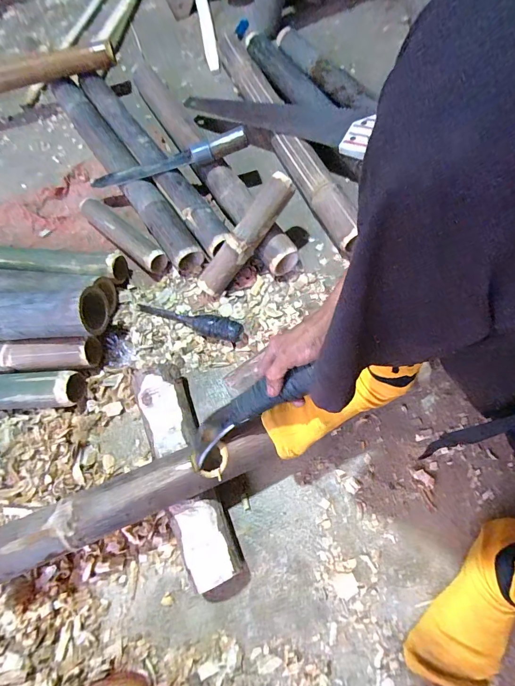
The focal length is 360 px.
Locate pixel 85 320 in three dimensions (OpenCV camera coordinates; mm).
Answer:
(-254, -33, 534)

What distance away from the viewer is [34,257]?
25.91 inches

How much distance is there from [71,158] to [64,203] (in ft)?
0.46

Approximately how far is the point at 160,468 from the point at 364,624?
1.062ft

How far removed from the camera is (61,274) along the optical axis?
0.62 metres

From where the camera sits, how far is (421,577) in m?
0.47

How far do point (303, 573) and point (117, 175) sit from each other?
755 millimetres

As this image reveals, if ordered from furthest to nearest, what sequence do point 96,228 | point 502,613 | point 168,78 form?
point 168,78 → point 96,228 → point 502,613

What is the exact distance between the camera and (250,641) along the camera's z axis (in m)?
0.46

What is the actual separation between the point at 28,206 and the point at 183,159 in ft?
1.20

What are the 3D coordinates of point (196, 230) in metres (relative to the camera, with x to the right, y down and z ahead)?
(-0.109, -0.201, 0.648)

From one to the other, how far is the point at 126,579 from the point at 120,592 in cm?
1.6

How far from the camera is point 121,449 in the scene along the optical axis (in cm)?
57.1

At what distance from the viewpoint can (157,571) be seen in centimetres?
50.1

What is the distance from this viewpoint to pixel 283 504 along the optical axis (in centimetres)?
52.3

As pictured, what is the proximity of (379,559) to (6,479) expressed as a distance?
53.8 cm

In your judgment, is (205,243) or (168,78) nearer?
(205,243)

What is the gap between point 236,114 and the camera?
0.78m

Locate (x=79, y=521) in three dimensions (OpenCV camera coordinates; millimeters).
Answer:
(-207, 208, 423)

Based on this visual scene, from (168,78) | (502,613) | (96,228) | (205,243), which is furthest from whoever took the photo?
(168,78)

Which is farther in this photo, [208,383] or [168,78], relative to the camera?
[168,78]

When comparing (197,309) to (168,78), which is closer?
(197,309)

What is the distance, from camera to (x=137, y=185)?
691 mm
